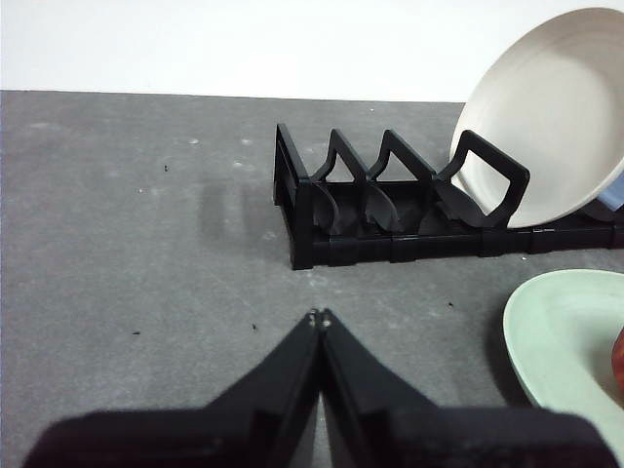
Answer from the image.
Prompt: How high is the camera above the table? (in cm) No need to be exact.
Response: roughly 21 cm

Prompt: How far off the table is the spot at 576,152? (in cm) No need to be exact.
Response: roughly 9 cm

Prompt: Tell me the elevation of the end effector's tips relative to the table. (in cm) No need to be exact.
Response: roughly 12 cm

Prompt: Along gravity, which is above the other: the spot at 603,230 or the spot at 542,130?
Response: the spot at 542,130

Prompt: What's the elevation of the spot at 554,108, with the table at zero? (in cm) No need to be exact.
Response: roughly 11 cm

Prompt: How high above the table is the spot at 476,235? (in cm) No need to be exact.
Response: roughly 2 cm

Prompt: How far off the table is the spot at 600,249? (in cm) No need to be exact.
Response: roughly 0 cm

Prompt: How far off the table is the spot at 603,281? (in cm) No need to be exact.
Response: roughly 2 cm

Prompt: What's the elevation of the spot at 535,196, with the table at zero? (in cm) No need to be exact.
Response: roughly 5 cm

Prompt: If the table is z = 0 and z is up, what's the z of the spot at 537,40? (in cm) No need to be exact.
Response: roughly 16 cm

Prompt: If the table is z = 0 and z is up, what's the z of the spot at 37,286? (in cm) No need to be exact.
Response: roughly 0 cm

